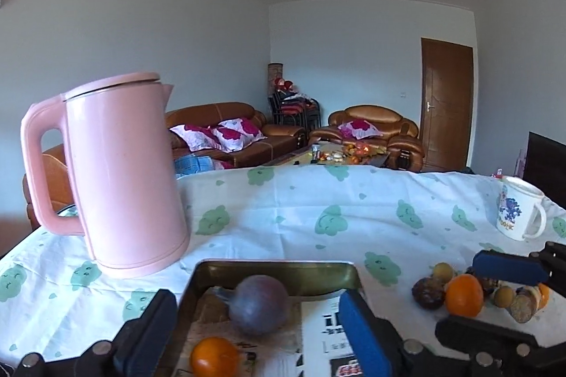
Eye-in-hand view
Query: Suppose the image is rotated so its left edge becomes the top edge. Would the purple fruit @ <260, 304> be above or below the pink kettle? Return JSON.
Result: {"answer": "below"}
Query: If this photo were turned upside down, which would then appear lower in it: the purple fruit @ <260, 304> or the pink kettle? Return JSON.
Result: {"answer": "the pink kettle"}
Query: Which way would a fan aimed from the pink kettle at the purple fruit @ <260, 304> push the air, right or left as seen by the camera? Return JSON.
Result: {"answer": "right"}
